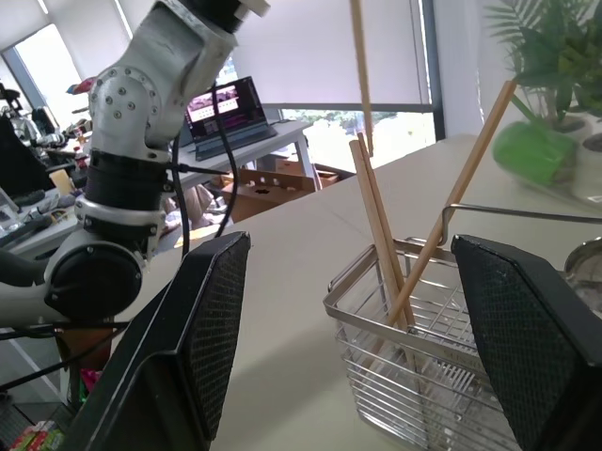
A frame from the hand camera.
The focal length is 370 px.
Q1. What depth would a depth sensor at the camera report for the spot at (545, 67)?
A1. approx. 464 mm

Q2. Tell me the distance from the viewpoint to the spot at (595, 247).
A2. approx. 198 mm

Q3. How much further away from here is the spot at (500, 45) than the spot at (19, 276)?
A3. approx. 215 mm

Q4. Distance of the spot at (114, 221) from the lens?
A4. approx. 286 mm

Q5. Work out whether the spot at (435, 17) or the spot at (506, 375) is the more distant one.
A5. the spot at (435, 17)

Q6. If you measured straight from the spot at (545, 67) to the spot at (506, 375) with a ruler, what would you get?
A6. approx. 528 mm

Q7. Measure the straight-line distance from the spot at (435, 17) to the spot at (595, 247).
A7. approx. 988 mm

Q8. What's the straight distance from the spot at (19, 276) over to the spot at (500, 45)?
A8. approx. 630 mm

